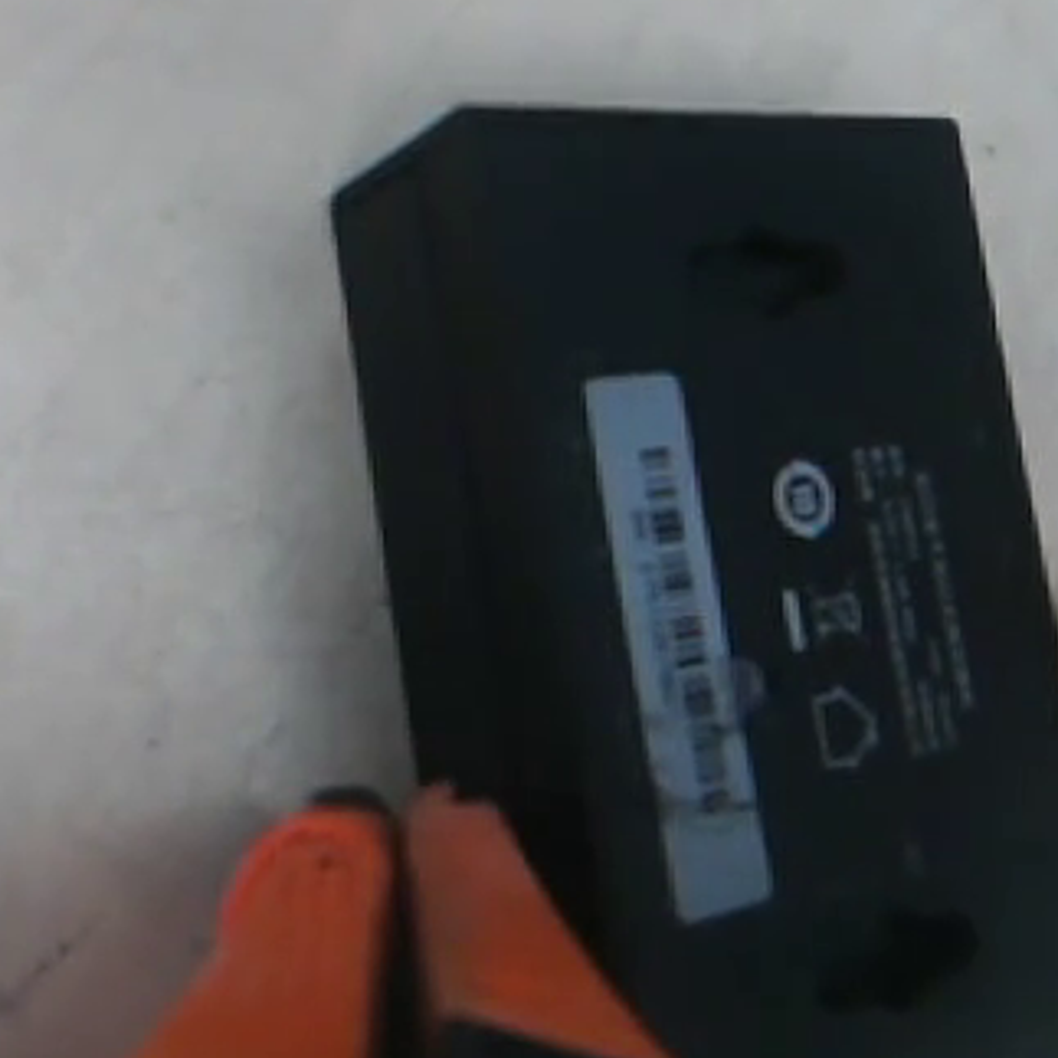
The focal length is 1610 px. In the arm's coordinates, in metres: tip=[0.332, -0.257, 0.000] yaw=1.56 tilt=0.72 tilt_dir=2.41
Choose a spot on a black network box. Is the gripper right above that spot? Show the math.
Black network box: pixel (492, 551)
Where the gripper would land: (355, 897)
Gap right in the picture ≈ 0.000 m
Gap up in the picture ≈ 0.026 m
Picture right, in the arm's axes = (cos(yaw), sin(yaw)) = (cos(1.56), sin(1.56)) = (0.011, 1.000)
Picture up, in the arm's axes = (-sin(yaw), cos(yaw)) = (-1.000, 0.011)
Move = gap right × picture right + gap up × picture up = 0.000 × (0.011, 1.000) + 0.026 × (-1.000, 0.011) = (-0.026, 0.000) m
New position = tip + move = (0.332, -0.257) + (-0.026, 0.000) = (0.306, -0.257) m
Distance to move = √((-0.026)² + 0.000²) = 0.026 m
Lined up (within 0.02 m)? 0.026 ≥ 0.02, so no
